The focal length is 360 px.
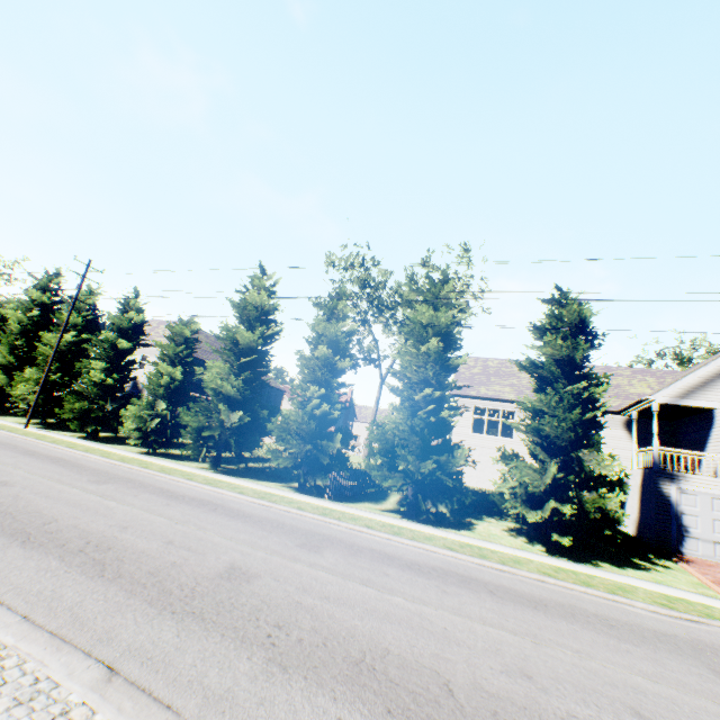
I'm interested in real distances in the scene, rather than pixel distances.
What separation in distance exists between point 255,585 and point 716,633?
32.8 ft

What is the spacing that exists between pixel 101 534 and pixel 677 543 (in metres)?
21.8

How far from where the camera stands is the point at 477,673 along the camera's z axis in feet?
15.4

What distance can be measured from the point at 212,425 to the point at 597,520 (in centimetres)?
1809

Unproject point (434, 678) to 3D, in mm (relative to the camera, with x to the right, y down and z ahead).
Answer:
(916, 3907, 4410)

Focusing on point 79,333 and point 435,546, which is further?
point 79,333

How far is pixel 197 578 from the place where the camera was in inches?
237

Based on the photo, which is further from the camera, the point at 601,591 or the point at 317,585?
the point at 601,591

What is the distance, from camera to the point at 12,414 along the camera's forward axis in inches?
1098

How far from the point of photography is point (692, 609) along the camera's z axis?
30.0 feet

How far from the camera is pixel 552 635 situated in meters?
6.32

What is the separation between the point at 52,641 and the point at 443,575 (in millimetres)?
7430

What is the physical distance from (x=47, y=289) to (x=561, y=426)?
128 feet

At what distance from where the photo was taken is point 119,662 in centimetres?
373

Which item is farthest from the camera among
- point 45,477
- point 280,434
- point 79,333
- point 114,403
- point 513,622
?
point 79,333

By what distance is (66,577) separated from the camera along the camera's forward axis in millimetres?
5254

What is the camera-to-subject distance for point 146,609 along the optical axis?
482 cm

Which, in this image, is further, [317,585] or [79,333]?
[79,333]

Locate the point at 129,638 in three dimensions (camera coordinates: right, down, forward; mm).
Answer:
(-2646, 3203, 4141)

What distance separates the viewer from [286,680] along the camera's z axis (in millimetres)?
3908

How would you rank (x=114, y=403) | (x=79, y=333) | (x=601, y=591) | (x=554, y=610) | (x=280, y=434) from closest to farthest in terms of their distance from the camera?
1. (x=554, y=610)
2. (x=601, y=591)
3. (x=280, y=434)
4. (x=114, y=403)
5. (x=79, y=333)

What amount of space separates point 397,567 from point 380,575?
92 centimetres

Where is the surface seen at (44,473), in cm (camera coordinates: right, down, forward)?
(-1032, 370, 1177)
